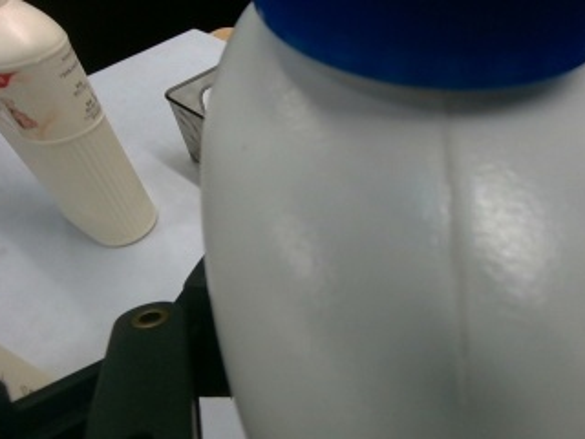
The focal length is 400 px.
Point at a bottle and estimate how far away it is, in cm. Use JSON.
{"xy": [17, 68], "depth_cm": 22.0}
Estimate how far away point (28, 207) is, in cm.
37.1
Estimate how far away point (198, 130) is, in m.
0.355
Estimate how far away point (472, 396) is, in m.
0.057
